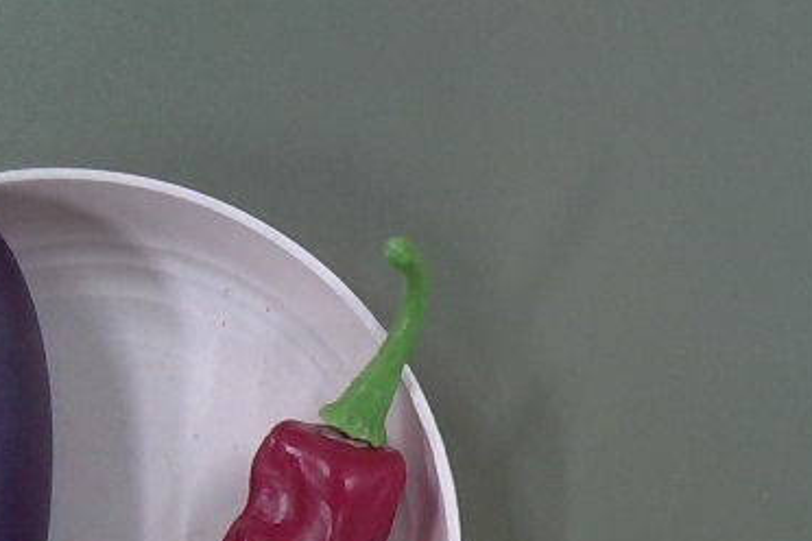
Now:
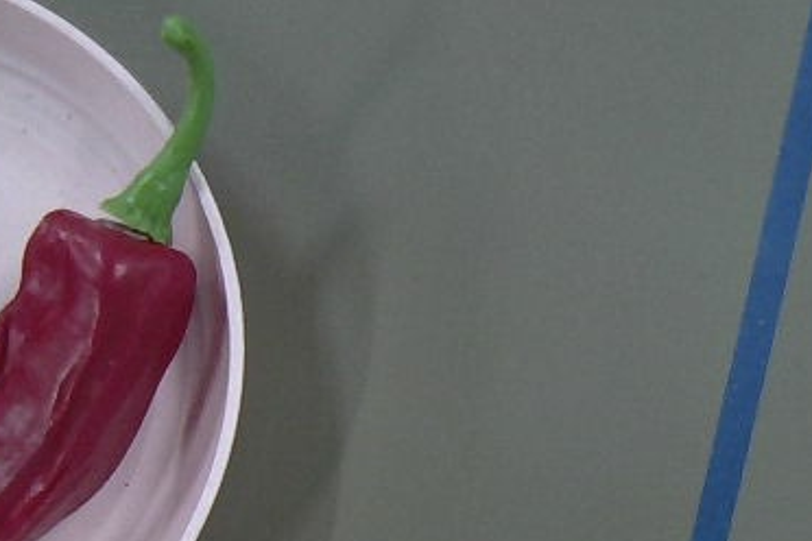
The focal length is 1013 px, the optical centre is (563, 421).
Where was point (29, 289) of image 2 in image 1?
[258, 503]
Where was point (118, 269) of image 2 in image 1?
[346, 482]
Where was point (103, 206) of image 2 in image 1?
[321, 412]
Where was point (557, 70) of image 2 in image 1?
[737, 229]
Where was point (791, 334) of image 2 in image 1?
out of view
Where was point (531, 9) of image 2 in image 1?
[708, 169]
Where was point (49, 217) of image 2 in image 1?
[275, 431]
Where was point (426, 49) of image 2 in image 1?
[606, 215]
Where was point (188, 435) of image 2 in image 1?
out of view
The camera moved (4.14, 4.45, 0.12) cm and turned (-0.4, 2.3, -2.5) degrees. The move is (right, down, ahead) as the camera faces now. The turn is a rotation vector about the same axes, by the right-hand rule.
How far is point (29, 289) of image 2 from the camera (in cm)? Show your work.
Same point in image 1: (258, 503)
Lens distortion: small
Corrected for the turn = (258, 503) rotated by (0.4, -2.3, 2.5) degrees = (210, 482)
Disparity in y = 482 − 289 = 193 px
Pixels from centre = 482 − 421 = 61 px
Depth = (focal length × move down − pixels from centre × move ahead) / disparity = (1013 × 4.45 − 61 × 0.12) / 193 = (4507.85 − 7.32) / 193 = 4500.53 / 193 = 23.3 cm
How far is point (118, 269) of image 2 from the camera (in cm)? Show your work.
Same point in image 1: (346, 482)
Lens distortion: small
Corrected for the turn = (346, 482) rotated by (0.4, -2.3, 2.5) degrees = (301, 465)
Disparity in y = 465 − 269 = 196 px
Pixels from centre = 465 − 421 = 44 px
Depth = (focal length × move down − pixels from centre × move ahead) / disparity = (1013 × 4.45 − 44 × 0.12) / 196 = (4507.85 − 5.28) / 196 = 4502.57 / 196 = 23.0 cm
